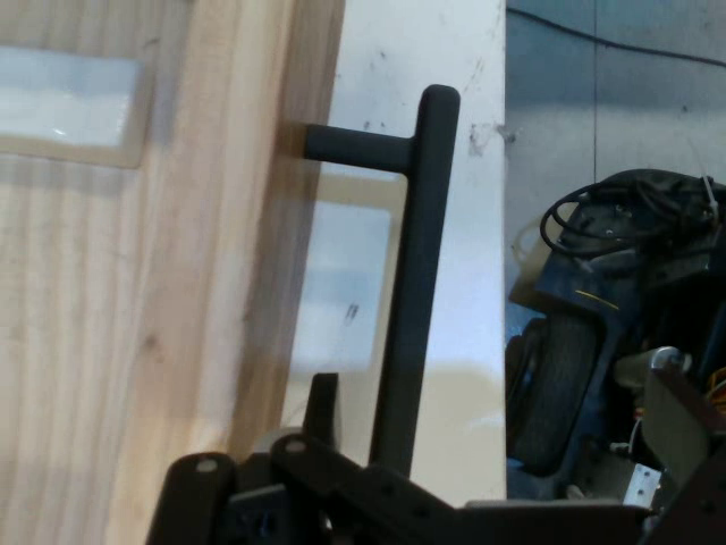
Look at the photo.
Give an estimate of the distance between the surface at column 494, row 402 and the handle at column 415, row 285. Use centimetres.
roughly 8.8 centimetres

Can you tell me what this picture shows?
A dark robot gripper is near a black bar handle attached to a piece of light wood, with a wheel and cables visible near the floor on the right.

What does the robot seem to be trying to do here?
Grasping a black bar handle

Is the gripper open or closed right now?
The gripper looks open.

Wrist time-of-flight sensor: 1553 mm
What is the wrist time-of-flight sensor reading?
1553 mm

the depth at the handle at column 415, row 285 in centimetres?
About 25.3 centimetres from the camera.

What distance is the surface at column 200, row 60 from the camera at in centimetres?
Around 20.7 centimetres.

